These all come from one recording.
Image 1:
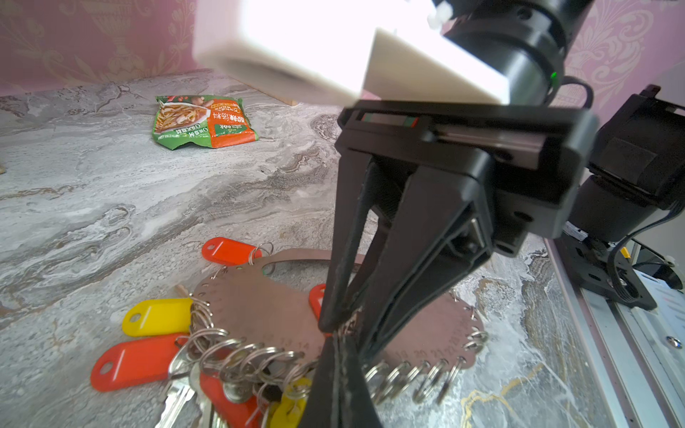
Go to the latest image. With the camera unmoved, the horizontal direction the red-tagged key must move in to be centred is right.
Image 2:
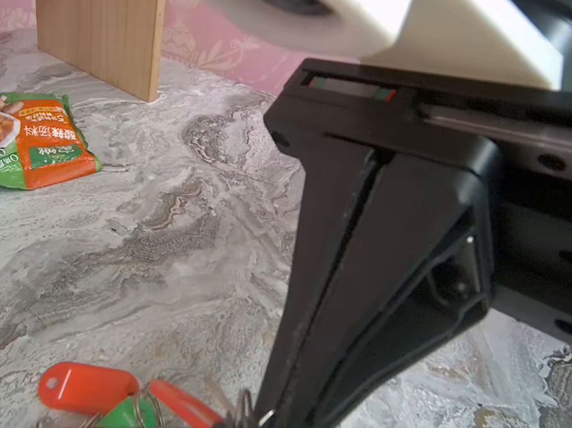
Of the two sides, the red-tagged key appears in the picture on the left.
